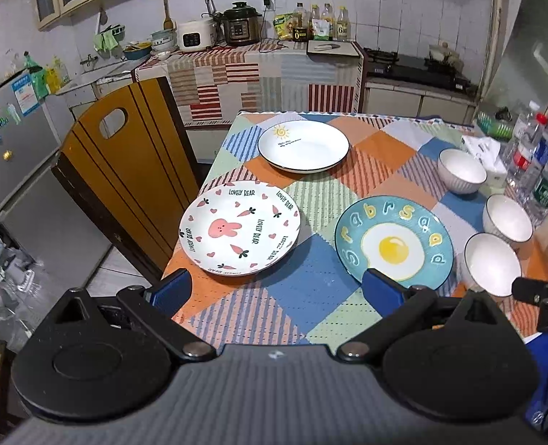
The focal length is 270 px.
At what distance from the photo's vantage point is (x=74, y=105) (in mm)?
1566

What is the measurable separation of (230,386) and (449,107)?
6.065 ft

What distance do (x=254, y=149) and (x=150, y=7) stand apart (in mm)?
1766

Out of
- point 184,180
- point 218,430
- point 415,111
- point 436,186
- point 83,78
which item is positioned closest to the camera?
point 218,430

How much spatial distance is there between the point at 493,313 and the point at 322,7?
6.309 ft

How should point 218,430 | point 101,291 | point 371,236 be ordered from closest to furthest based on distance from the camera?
point 218,430
point 371,236
point 101,291

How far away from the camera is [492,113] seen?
52.9cm

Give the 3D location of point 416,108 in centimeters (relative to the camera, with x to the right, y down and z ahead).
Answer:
(87.8, -68.7, 138.5)

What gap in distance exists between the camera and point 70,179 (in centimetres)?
41.4

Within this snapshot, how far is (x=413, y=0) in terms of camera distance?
1.158 meters

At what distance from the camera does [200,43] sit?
1358mm

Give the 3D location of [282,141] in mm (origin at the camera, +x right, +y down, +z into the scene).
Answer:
(22, -202, 653)

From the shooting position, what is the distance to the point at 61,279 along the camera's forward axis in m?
1.056

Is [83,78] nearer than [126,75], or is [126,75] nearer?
[126,75]

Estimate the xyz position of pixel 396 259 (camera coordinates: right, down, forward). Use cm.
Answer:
(20.3, 6.3, 41.4)

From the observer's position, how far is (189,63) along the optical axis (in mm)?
1315

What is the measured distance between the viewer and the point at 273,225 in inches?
18.96

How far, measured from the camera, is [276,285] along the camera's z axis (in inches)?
16.18

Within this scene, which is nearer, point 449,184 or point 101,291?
point 449,184

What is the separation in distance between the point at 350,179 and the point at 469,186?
268mm

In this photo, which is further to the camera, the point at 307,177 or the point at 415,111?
the point at 415,111

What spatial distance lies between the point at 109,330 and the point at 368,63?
1.699 metres

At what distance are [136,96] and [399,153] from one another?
69.1cm
